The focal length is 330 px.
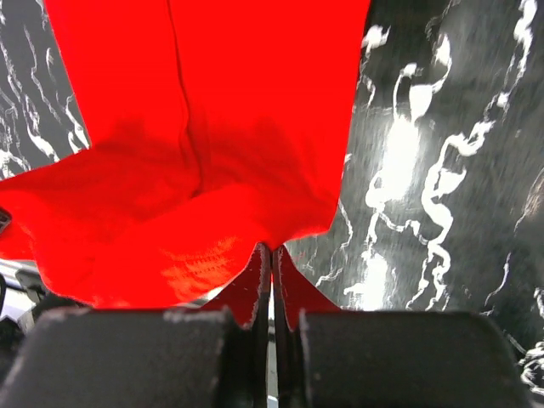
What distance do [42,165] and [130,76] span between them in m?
0.190

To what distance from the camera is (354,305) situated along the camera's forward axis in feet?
1.060

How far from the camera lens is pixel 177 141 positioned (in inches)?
10.70

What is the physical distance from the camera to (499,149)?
0.210m

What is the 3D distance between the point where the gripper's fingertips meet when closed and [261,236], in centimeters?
3.1

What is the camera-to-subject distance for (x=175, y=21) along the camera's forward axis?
0.744 ft

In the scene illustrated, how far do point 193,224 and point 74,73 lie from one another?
19.3cm

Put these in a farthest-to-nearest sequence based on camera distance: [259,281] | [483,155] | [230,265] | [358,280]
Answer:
[358,280] > [483,155] > [230,265] > [259,281]

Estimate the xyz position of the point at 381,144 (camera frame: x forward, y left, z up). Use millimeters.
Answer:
(233, -74, 44)

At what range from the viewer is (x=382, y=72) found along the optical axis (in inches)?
8.24

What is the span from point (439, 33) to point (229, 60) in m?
0.132

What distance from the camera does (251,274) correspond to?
104 millimetres

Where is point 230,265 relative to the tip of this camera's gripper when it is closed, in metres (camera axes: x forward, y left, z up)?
(0.032, 0.023, -0.012)

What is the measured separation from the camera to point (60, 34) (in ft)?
0.852

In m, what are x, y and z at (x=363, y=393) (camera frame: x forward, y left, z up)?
(0.029, -0.008, -0.016)

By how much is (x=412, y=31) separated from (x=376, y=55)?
2.3 centimetres

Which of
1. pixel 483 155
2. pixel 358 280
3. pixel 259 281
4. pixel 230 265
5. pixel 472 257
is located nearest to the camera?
pixel 259 281

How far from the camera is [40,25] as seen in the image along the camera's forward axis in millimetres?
274

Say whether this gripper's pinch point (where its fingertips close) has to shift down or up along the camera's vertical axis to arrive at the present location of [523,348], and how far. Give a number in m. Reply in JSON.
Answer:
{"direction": "down", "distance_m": 0.103}

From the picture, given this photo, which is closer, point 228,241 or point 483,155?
point 228,241

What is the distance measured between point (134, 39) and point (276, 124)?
0.122 m

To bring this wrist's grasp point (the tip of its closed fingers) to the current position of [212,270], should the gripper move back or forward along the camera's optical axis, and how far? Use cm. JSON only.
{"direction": "forward", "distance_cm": 3.2}

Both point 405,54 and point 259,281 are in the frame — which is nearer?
point 259,281

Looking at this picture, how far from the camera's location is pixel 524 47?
18.0 centimetres

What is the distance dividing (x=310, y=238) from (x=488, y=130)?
157 mm

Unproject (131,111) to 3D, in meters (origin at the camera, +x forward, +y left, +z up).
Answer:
(0.272, 0.119, 0.079)

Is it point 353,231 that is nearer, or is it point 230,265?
point 230,265
